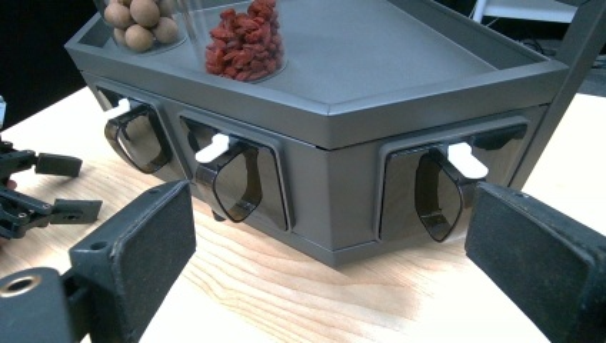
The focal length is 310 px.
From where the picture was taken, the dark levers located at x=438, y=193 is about 18.2 cm away.
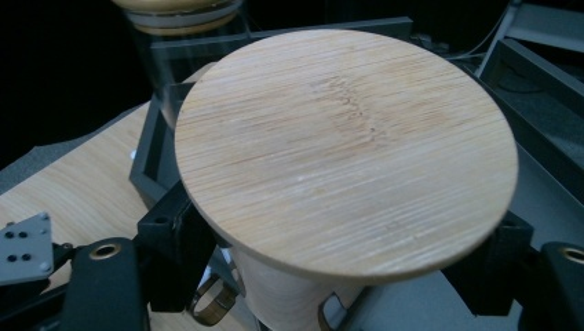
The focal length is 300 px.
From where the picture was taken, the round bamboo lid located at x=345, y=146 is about 6.0 cm away.
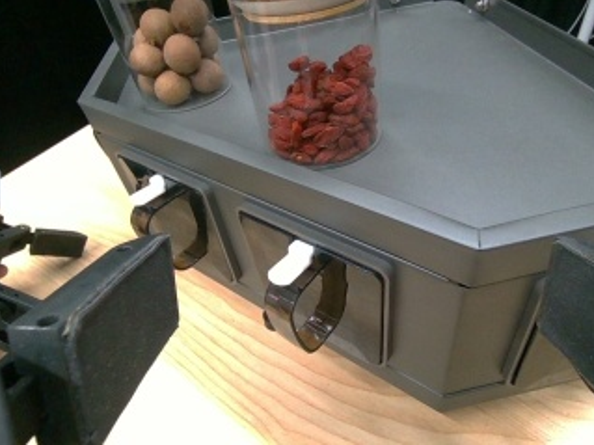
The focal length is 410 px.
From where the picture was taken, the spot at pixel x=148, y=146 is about 23.3 cm away.
